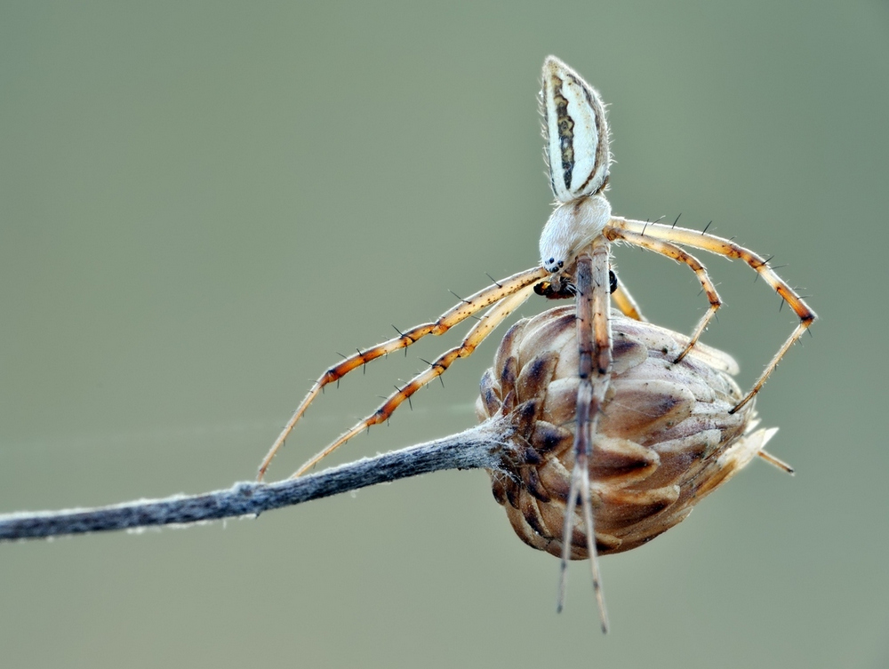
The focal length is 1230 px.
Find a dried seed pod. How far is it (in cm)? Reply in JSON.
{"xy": [631, 437], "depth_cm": 4.2}
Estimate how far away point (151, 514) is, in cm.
3.7
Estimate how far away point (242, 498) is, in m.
0.038
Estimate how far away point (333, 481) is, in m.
0.039
